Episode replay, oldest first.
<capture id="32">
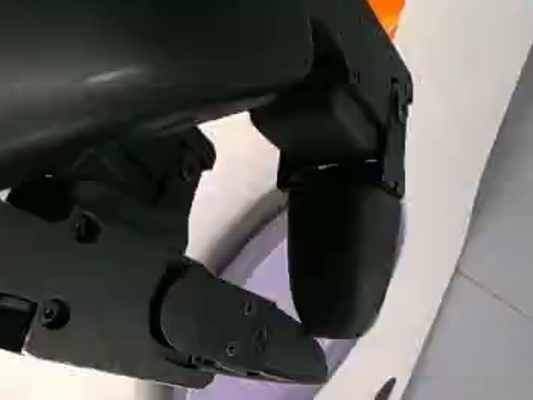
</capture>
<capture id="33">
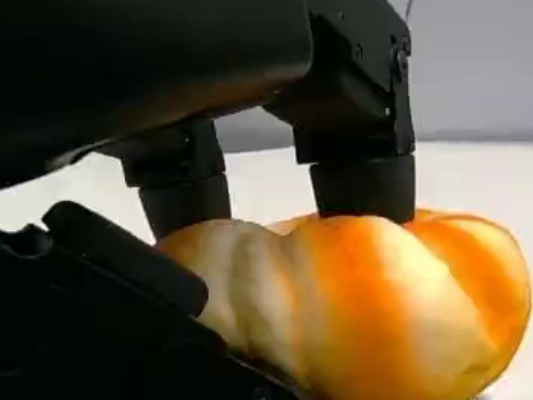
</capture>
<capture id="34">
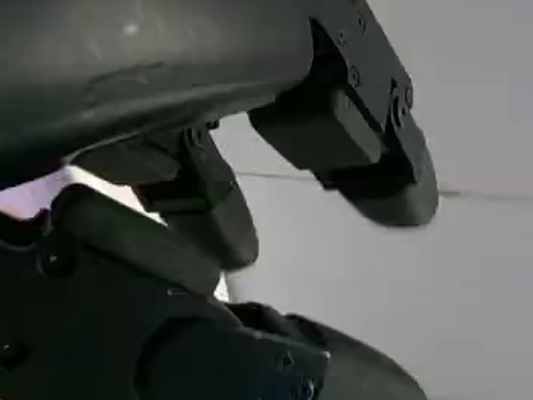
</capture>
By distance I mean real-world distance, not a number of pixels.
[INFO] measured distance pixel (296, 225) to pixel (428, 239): 0.131 meters
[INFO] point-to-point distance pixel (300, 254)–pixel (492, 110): 0.248 meters
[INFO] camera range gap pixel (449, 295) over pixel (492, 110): 0.139 meters
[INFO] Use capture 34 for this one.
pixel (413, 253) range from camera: 0.582 meters
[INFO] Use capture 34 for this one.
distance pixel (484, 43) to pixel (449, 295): 0.279 meters
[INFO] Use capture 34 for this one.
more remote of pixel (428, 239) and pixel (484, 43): Pixel (428, 239)
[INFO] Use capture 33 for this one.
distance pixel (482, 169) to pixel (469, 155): 0.020 meters
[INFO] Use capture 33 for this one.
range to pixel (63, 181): 0.383 meters
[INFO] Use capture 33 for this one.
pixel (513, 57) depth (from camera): 0.418 meters
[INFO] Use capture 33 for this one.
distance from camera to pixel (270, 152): 0.425 meters
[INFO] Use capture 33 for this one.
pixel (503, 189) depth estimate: 0.385 meters
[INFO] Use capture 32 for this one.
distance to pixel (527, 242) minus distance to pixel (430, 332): -0.125 meters
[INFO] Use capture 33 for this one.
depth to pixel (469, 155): 0.428 meters
